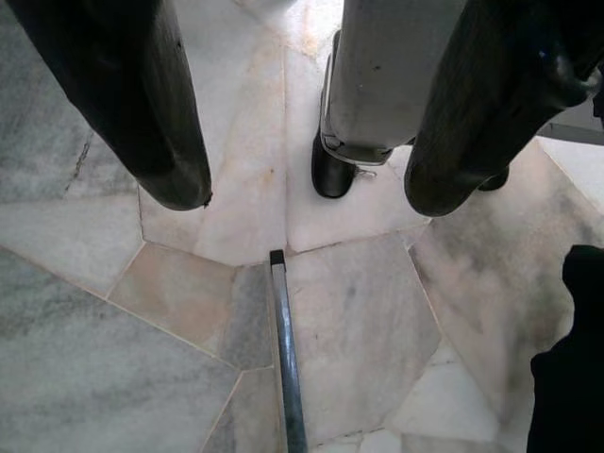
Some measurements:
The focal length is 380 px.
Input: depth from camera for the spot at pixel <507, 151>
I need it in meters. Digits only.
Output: 0.068
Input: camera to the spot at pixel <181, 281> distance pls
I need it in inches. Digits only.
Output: 23.9
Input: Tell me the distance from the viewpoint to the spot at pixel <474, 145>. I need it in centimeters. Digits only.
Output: 6.9
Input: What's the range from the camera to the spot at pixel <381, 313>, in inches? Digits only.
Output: 24.2
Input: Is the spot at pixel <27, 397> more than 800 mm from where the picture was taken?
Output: No.
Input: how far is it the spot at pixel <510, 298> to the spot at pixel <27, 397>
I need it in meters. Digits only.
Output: 0.778
